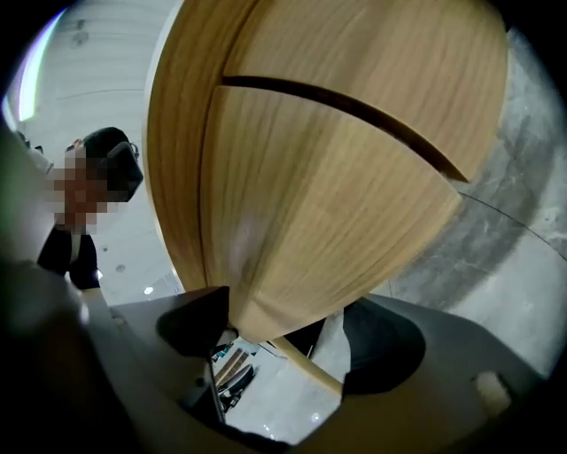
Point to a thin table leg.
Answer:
[310, 368]

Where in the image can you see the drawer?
[337, 231]

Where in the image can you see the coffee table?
(372, 54)

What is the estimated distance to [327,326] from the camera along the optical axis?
0.583 metres

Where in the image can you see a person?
(66, 253)

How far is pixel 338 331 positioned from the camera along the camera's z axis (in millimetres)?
474

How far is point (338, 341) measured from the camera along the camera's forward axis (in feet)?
1.380
